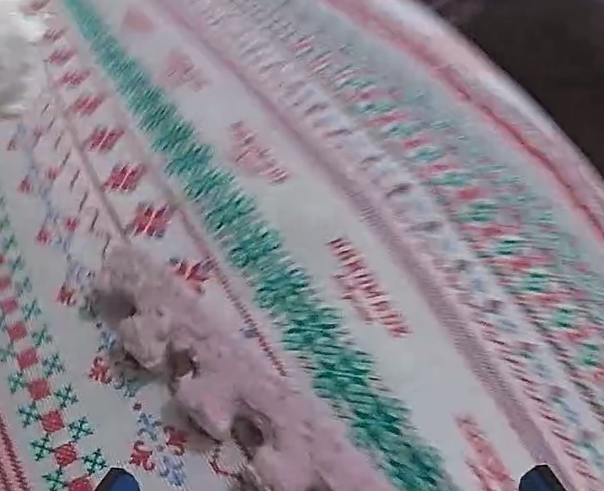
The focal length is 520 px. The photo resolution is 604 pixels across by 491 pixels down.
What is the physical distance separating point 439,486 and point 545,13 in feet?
1.063

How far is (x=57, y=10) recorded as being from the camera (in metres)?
0.307

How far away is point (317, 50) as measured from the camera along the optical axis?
0.295 metres

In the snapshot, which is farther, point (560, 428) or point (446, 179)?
point (446, 179)

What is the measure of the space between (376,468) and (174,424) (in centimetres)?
6.3

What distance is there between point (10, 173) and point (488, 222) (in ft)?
0.702

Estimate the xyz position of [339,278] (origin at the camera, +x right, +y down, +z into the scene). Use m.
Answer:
(0.014, 0.012, 0.186)

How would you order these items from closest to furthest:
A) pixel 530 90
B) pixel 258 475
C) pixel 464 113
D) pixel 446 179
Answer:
pixel 258 475 → pixel 446 179 → pixel 464 113 → pixel 530 90

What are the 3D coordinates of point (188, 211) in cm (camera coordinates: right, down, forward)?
(-4.4, -1.4, 20.1)

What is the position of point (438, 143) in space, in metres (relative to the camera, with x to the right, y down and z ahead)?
(0.067, -0.053, 0.252)

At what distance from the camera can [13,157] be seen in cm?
21.3

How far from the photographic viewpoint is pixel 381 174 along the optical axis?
8.91 inches

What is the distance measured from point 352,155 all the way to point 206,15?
157 mm

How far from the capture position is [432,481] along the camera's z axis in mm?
143

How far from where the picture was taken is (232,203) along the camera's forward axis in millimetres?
204

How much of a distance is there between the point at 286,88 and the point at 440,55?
0.425 feet

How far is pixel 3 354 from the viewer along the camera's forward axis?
154 millimetres

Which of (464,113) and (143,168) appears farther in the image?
(464,113)

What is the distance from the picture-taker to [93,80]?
0.254m

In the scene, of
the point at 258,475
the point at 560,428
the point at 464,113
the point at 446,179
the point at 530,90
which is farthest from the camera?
the point at 530,90

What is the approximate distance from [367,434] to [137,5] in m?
0.305

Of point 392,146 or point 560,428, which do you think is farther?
point 392,146

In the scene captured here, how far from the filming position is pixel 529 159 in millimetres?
265
